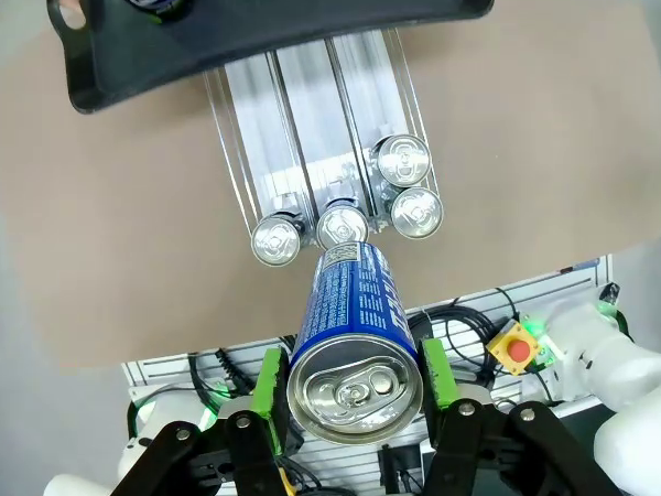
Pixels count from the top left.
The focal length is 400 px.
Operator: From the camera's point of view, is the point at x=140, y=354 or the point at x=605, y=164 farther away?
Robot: The point at x=140, y=354
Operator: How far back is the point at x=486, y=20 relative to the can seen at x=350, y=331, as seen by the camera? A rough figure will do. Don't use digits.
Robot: Thirteen inches
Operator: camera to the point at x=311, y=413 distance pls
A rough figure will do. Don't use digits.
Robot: Five inches
